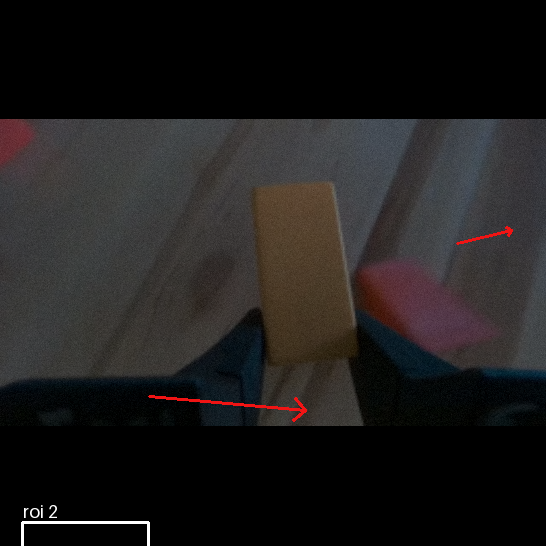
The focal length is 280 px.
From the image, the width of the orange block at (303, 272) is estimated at 2.8 cm.
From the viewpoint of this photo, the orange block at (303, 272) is 8.7 cm away.
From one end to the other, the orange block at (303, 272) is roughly 5.7 cm.
